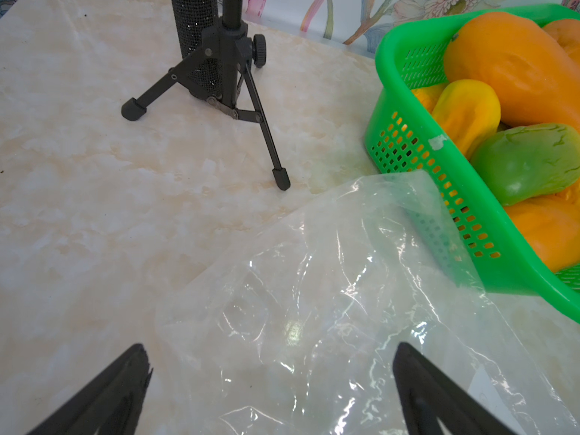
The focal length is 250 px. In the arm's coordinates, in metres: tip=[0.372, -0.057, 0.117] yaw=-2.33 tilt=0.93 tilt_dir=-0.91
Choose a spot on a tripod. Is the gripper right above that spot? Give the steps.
Tripod: at (227, 43)
Where the gripper would land: (243, 352)
Gap right in the picture ≈ -0.032 m
Gap up in the picture ≈ 0.199 m
Picture right, in the arm's axes = (cos(yaw), sin(yaw)) = (cos(-2.33), sin(-2.33)) = (-0.688, -0.725)
Picture up, in the arm's axes = (-sin(yaw), cos(yaw)) = (0.725, -0.688)
Move = gap right × picture right + gap up × picture up = -0.032 × (-0.688, -0.725) + 0.199 × (0.725, -0.688) = (0.166, -0.114) m
New position = tip + move = (0.372, -0.057) + (0.166, -0.114) = (0.538, -0.171) m
Distance to move = √(0.166² + (-0.114)²) = 0.201 m
Lined up (within 0.02 m)? 0.201 ≥ 0.02, so no
